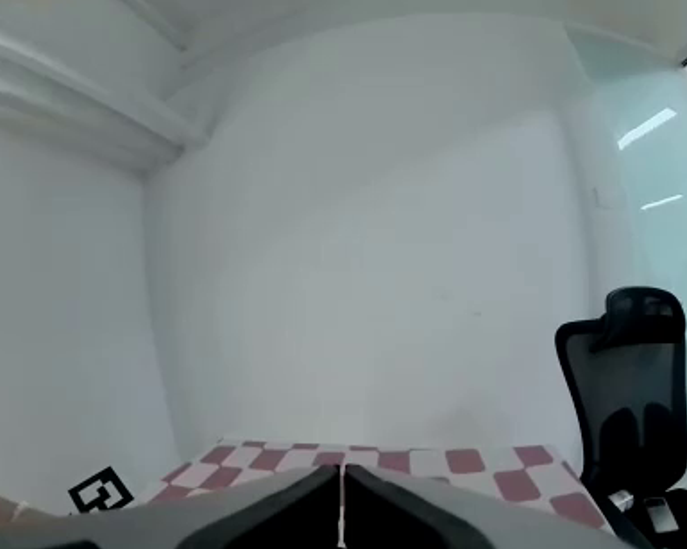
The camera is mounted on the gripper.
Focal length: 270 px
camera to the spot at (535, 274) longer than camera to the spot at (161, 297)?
No
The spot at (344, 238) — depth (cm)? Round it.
Around 116 centimeters
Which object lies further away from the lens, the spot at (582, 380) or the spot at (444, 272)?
The spot at (444, 272)
